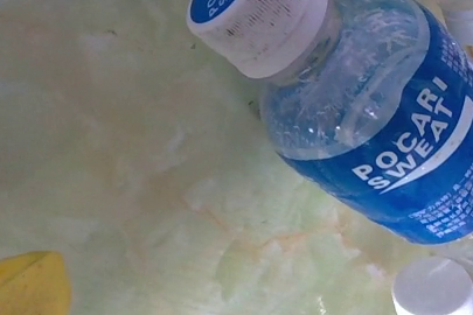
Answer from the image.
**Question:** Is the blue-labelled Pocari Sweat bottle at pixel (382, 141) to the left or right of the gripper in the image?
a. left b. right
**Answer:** b.

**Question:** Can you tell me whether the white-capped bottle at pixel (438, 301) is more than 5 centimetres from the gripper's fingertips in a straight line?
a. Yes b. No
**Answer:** a.

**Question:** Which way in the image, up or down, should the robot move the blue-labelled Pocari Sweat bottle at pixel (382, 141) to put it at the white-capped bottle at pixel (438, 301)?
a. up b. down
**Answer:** b.

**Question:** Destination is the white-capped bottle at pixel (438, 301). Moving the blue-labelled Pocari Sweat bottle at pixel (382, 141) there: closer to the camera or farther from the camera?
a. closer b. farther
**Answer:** b.

